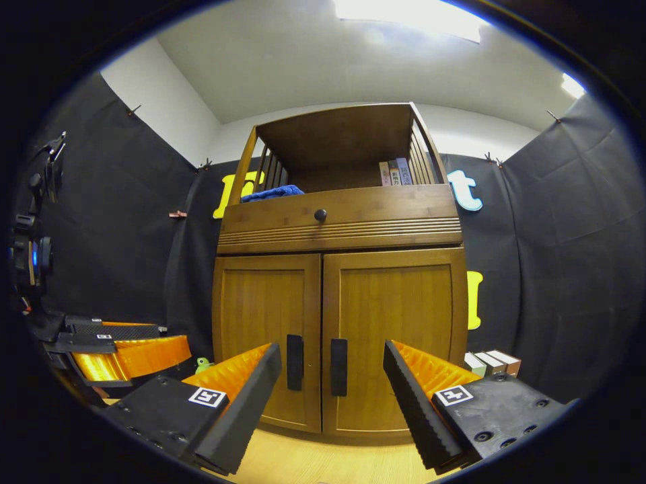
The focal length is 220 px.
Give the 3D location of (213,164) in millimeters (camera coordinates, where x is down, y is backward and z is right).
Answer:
(-594, -1227, -738)

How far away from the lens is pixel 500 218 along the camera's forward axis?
2.840 feet

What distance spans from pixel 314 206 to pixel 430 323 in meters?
0.36

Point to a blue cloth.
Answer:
[272,193]

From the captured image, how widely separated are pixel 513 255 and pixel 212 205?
164.8cm

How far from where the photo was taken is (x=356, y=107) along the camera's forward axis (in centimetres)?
61.8

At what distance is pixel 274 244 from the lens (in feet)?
1.48

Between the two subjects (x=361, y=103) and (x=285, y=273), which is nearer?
(x=285, y=273)

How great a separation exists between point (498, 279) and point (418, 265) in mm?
832

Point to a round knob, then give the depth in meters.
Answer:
(320, 216), 0.431 meters

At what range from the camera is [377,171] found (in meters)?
0.88

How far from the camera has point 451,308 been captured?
1.052 ft

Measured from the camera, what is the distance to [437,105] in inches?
66.75

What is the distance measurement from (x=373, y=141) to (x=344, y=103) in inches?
67.11

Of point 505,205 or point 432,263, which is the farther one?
point 505,205

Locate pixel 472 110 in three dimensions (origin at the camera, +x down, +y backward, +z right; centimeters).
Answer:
(-179.4, -160.1, 173.9)

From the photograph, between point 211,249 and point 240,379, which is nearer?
point 240,379

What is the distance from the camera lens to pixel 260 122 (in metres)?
1.93

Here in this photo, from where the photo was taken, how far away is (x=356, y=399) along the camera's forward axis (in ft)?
1.04

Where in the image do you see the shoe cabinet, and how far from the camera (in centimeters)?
[339, 296], 38.4 centimeters
